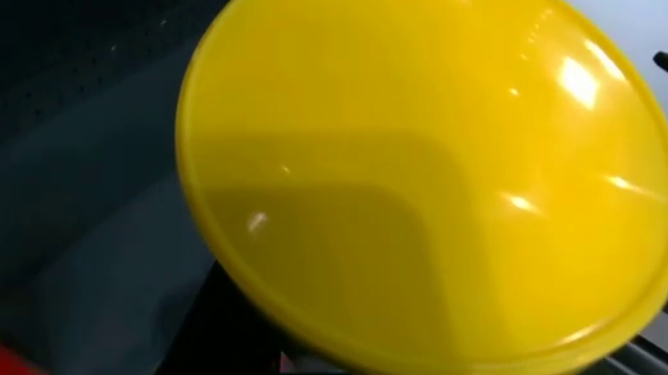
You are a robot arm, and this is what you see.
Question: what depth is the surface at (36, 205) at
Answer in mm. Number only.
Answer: 374

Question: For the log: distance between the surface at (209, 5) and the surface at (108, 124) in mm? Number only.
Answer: 226

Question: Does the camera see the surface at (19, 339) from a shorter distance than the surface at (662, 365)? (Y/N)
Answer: Y

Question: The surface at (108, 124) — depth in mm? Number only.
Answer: 444

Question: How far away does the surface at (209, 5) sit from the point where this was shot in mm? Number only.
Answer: 562

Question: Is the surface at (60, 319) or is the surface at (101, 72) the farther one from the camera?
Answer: surface at (101, 72)

